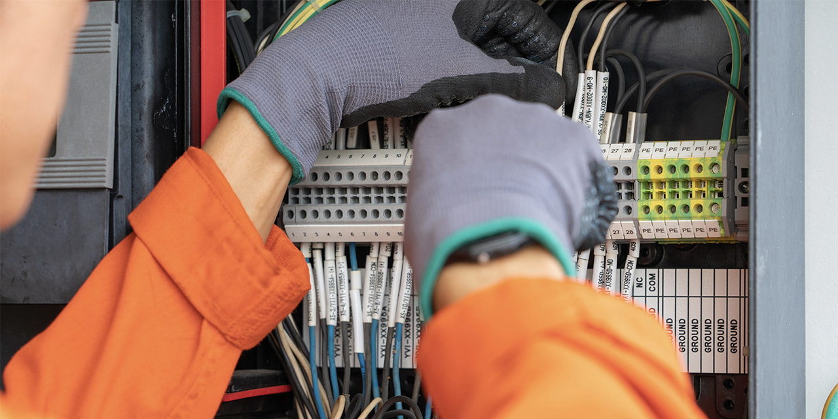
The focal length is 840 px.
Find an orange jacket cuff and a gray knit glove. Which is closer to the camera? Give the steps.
Orange jacket cuff: at (218, 251), depth ≈ 45.1 cm
Gray knit glove: at (503, 183), depth ≈ 31.2 cm
Comparison: 31.2 < 45.1
Answer: gray knit glove
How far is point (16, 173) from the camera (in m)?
0.333
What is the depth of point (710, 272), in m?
0.521
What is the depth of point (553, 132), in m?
0.331
